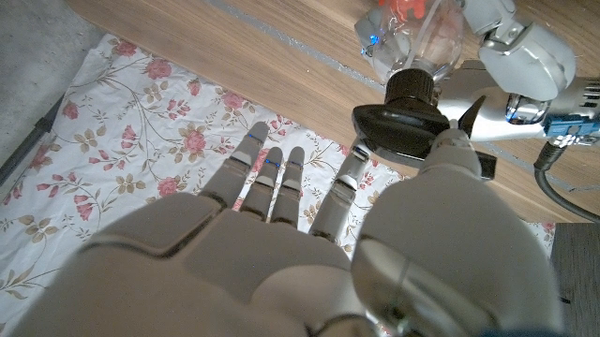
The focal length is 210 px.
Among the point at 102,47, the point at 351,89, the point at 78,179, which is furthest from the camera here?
the point at 102,47

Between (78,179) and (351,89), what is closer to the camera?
(351,89)

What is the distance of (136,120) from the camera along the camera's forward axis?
53.8 cm

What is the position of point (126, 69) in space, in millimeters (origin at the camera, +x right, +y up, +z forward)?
(-463, 257, 544)

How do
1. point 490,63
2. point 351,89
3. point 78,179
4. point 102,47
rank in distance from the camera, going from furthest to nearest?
point 102,47 → point 78,179 → point 351,89 → point 490,63

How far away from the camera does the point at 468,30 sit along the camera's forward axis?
27.5 centimetres

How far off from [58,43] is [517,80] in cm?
87.5

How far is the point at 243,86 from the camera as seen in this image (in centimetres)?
55.3

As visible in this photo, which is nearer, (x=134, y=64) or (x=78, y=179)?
(x=78, y=179)

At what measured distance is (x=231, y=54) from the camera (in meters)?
0.46

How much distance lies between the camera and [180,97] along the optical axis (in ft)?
1.89

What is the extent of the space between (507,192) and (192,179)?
2.844 feet

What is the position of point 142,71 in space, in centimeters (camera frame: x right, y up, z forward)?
(-43.0, 25.7, 55.5)

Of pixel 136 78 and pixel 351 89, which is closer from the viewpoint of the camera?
pixel 351 89

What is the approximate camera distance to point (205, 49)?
474 millimetres

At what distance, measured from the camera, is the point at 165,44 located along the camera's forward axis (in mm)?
506

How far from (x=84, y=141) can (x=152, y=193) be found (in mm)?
186

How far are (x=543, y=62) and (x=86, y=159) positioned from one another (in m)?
0.77

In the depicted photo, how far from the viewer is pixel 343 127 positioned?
568 mm

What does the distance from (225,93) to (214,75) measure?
0.06 m

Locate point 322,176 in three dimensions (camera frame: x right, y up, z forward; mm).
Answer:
(56, -1, 636)

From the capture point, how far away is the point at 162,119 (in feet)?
1.82

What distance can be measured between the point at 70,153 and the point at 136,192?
0.16 metres
